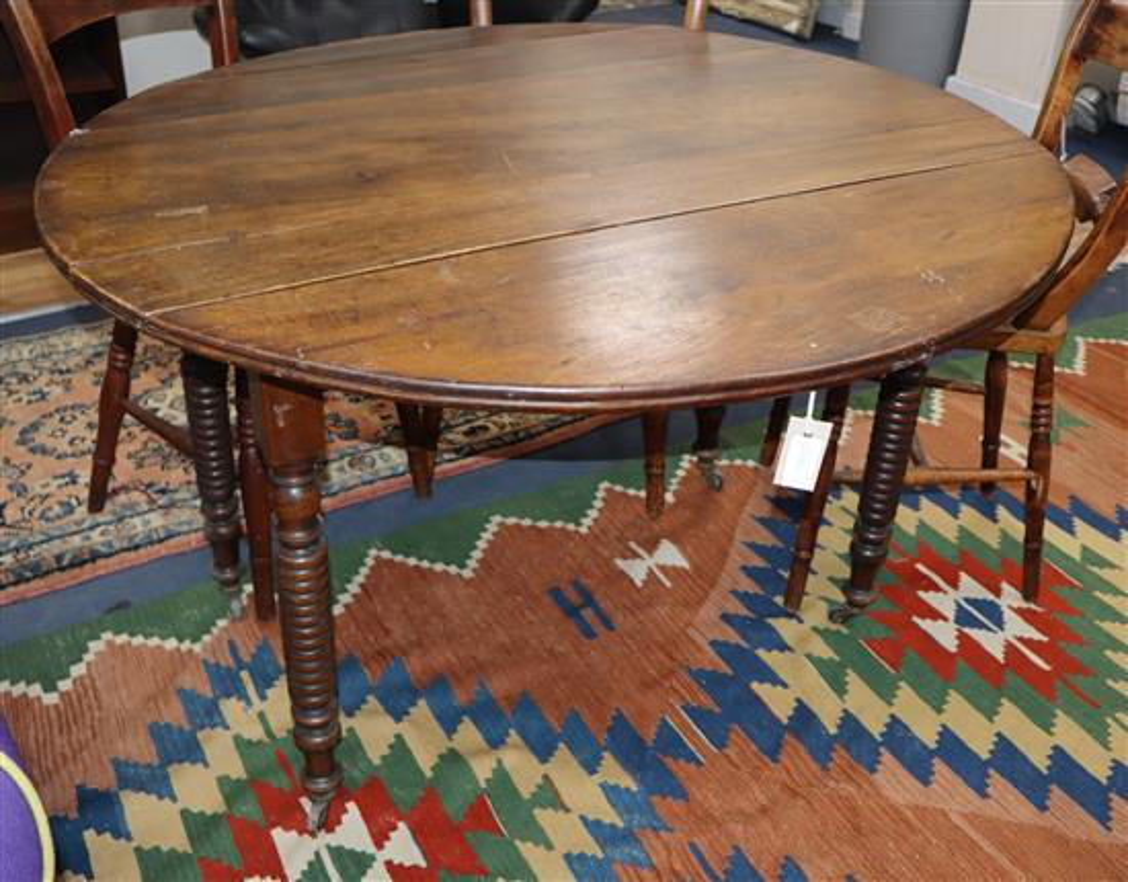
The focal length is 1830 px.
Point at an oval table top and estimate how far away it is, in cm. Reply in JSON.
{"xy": [552, 214], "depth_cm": 213.4}
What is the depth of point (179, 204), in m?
2.11
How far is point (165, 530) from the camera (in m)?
2.78
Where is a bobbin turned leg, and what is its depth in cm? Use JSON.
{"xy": [304, 575], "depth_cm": 214.7}
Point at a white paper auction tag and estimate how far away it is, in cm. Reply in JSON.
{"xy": [802, 450], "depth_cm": 223.9}
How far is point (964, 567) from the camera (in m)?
2.76
